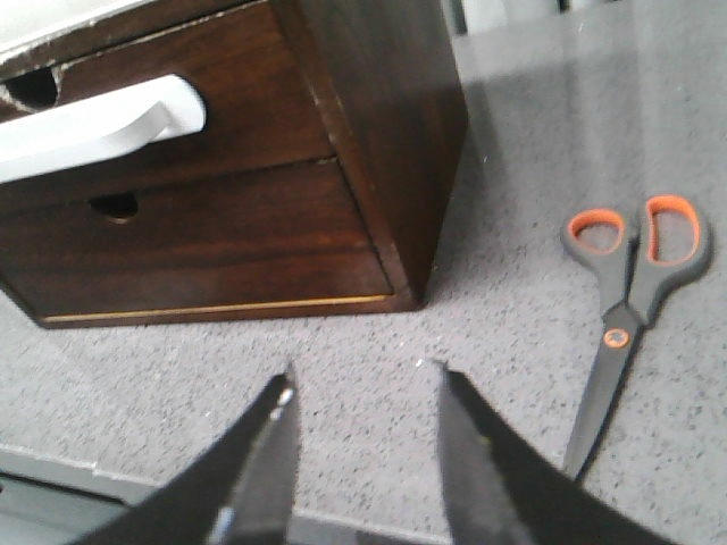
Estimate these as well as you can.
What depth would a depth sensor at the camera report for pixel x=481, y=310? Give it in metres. 0.332
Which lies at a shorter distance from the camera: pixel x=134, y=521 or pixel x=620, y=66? pixel x=134, y=521
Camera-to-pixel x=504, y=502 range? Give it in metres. 0.069
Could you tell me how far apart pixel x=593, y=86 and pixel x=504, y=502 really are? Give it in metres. 0.498
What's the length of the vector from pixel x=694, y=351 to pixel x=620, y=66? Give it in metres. 0.332
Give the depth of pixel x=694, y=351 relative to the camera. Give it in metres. 0.267
